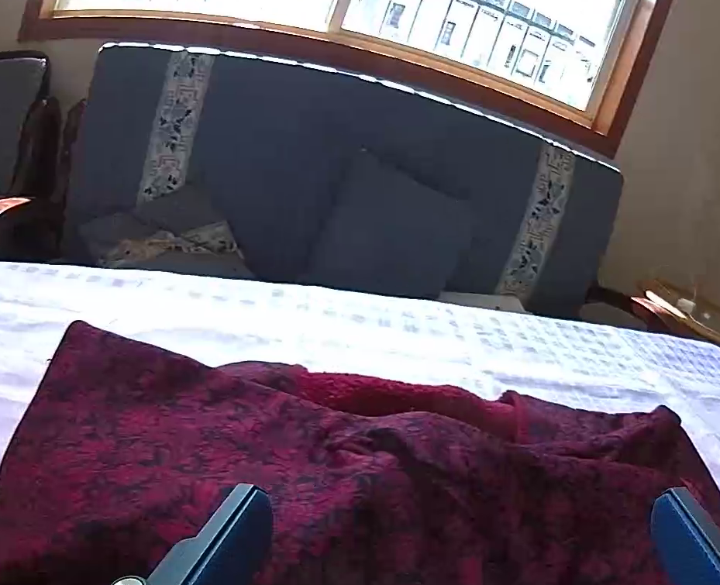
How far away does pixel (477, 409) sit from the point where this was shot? 317 mm
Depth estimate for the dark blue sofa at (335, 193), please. 1182 mm
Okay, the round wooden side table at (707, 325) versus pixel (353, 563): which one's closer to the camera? Pixel (353, 563)
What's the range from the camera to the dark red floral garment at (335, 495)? 187 mm
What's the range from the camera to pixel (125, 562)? 143 mm
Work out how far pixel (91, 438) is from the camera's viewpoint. 198 mm
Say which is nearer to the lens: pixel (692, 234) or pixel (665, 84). Pixel (665, 84)
